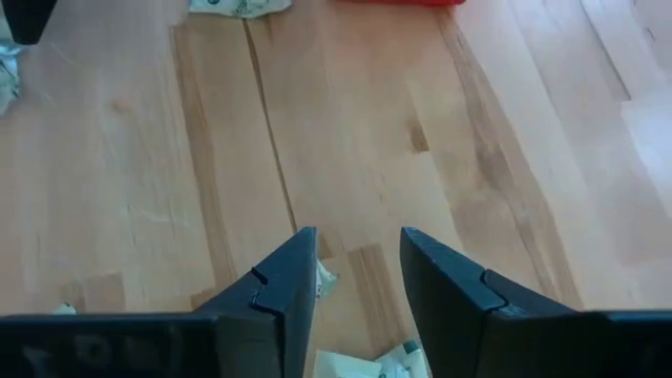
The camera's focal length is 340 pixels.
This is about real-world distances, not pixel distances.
[INFO] point-to-point distance the spot at pixel (476,290)–the spot at pixel (379,192): 12 centimetres
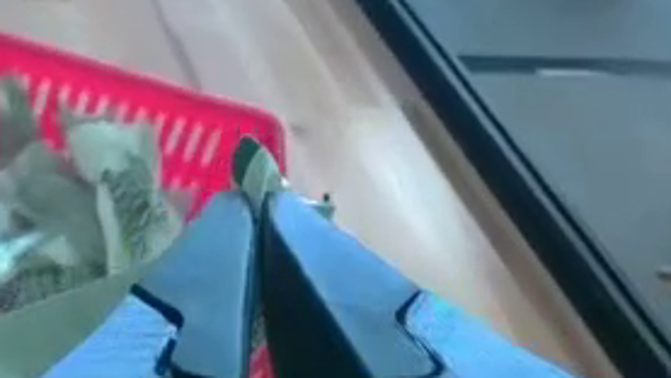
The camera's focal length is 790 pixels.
[INFO] point-to-point distance the spot at pixel (78,6)–the spot at pixel (224,313): 33 centimetres
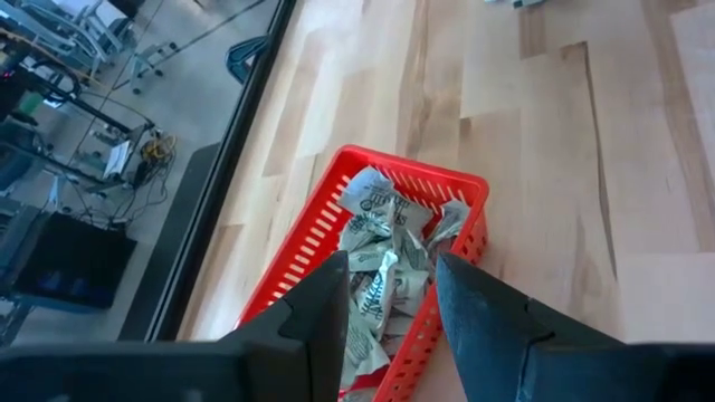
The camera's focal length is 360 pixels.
[INFO] point-to-point distance the spot at pixel (318,187)–the spot at pixel (569,299): 16 centimetres
